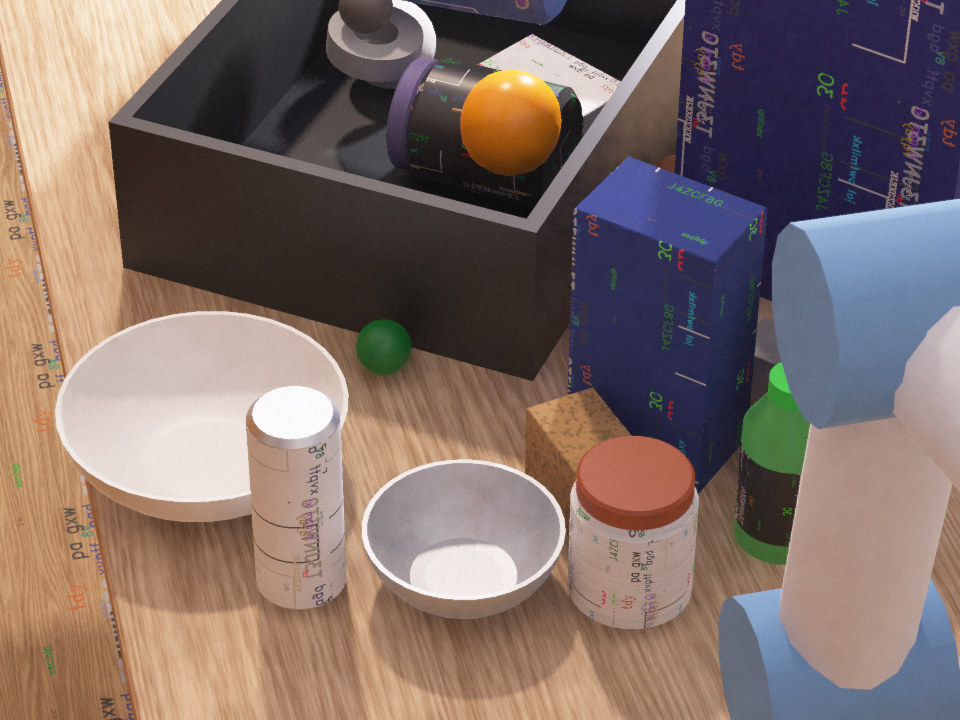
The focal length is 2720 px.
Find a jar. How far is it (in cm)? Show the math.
Position in the image: (632, 532)
Edges: (629, 628), (636, 436)
Apparent size = √((636 − 629)² + (628 − 436)²) = 192 px
Real size ≈ 11.1 cm
Distance from the camera = focal length × real size / apparent size = 2720 × 11.1 / 192 = 157.2 cm
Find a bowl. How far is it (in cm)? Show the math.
Position in the image: (463, 537)
Edges: (363, 539), (563, 539)
Apparent size = 563 − 363 = 200 px
Real size ≈ 11.7 cm
Distance from the camera = focal length × real size / apparent size = 2720 × 11.7 / 200 = 159.1 cm
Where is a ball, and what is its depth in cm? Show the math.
Position in the image: (383, 347)
Edges: (356, 347), (411, 347)
Apparent size = 411 − 356 = 55 px
Real size ≈ 3.5 cm
Distance from the camera = focal length × real size / apparent size = 2720 × 3.5 / 55 = 173.1 cm
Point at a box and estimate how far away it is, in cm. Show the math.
Position in the image: (667, 308)
Edges: (570, 317), (756, 333)
Apparent size = √((756 − 570)² + (333 − 317)²) = 187 px
Real size ≈ 11.3 cm
Distance from the camera = focal length × real size / apparent size = 2720 × 11.3 / 187 = 164.4 cm
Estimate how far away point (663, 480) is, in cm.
154.2
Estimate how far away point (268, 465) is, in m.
1.52
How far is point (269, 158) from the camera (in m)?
1.74
